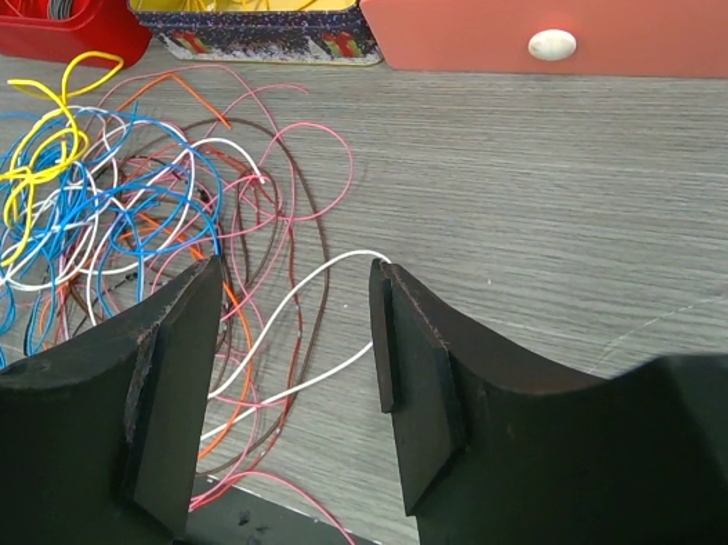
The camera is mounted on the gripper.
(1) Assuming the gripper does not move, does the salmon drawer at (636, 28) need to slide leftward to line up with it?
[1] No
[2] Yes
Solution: 2
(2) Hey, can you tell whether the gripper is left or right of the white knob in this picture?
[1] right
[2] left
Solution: 2
